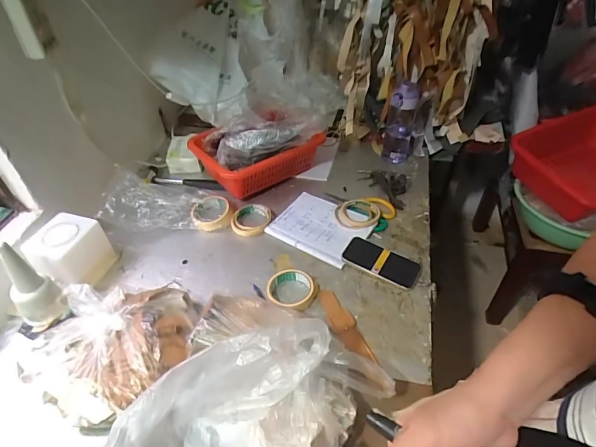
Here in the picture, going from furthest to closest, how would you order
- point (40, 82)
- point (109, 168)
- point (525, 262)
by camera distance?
point (525, 262) > point (109, 168) > point (40, 82)

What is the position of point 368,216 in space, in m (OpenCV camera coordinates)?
(0.168, -0.016, 0.931)

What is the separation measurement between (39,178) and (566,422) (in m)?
1.054

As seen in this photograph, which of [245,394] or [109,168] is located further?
[109,168]

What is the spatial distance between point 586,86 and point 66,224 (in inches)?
54.32

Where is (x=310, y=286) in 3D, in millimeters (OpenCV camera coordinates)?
(25, 126, 782)

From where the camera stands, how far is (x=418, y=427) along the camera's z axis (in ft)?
0.952

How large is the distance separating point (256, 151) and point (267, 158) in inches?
1.82

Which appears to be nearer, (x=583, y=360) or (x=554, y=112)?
(x=583, y=360)

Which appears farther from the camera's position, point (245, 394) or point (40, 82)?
point (40, 82)

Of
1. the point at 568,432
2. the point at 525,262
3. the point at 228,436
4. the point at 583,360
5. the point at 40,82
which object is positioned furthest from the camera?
the point at 525,262

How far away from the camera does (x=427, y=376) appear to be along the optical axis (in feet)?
2.142

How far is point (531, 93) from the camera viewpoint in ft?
3.798

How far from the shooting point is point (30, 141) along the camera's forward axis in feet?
2.789

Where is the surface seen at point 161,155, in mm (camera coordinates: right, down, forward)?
(-419, -207, 1197)

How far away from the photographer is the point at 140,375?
2.037 ft

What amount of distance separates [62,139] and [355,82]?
76.5 cm

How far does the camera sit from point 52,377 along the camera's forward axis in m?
0.642

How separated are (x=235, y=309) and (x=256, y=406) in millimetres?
182

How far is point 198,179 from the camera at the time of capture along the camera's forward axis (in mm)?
1092

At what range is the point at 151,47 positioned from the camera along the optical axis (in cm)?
106.8

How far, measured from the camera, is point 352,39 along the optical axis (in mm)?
1060

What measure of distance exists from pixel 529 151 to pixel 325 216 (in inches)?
25.48
